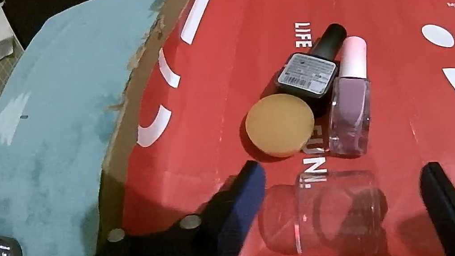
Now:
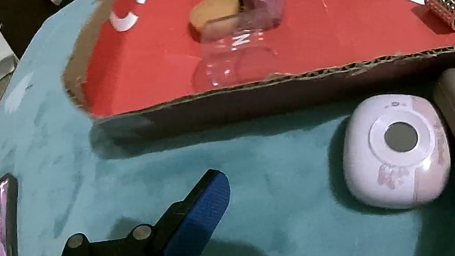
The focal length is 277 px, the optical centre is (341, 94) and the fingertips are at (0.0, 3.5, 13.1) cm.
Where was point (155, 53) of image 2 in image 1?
[197, 180]
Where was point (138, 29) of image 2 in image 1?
[172, 136]
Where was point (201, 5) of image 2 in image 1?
[263, 111]
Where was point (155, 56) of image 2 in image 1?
[198, 187]
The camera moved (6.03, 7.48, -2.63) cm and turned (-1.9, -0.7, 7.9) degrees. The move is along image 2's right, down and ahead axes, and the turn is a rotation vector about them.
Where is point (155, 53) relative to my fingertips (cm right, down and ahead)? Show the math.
Match in image 1: (197, 180)
Lens distortion: too large to triangulate
Depth by eye ≈ 15.1 cm
Right of the camera ≈ -12.2 cm
Down from the camera ≈ -2.7 cm
From the fingertips = (right, down, depth) - fingertips = (-12.2, -2.7, 15.1) - (0.0, 3.5, 13.1) = (-12.2, -6.2, 2.0) cm
If I closed now, would that point be between the fingertips? no
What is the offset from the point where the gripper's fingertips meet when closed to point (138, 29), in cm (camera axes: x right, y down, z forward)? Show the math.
Match in image 1: (172, 136)
Lens distortion: too large to triangulate
Depth by eye ≈ 15.3 cm
Right of the camera ≈ -14.2 cm
Down from the camera ≈ -4.6 cm
From the fingertips = (right, down, depth) - fingertips = (-14.2, -4.6, 15.3) - (0.0, 3.5, 13.1) = (-14.2, -8.1, 2.2) cm
If I closed now, would that point be between the fingertips? no
